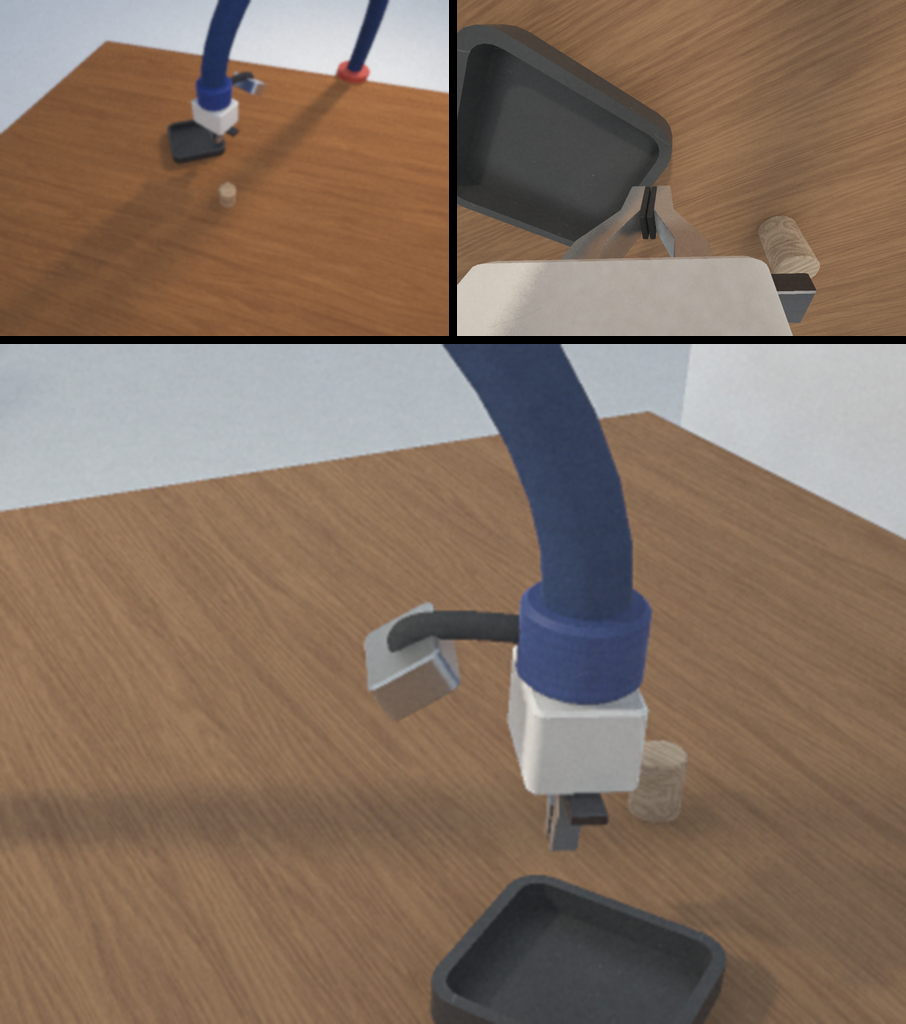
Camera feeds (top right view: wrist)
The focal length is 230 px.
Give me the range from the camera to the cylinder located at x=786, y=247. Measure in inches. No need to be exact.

approx. 6 inches

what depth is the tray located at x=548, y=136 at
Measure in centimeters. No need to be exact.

approx. 14 centimeters

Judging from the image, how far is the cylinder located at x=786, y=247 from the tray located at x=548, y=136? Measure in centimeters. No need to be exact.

approx. 17 centimeters

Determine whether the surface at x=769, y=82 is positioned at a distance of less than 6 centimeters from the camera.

no

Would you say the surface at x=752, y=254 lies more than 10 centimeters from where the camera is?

yes

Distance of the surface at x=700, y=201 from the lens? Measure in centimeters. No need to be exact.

approx. 18 centimeters

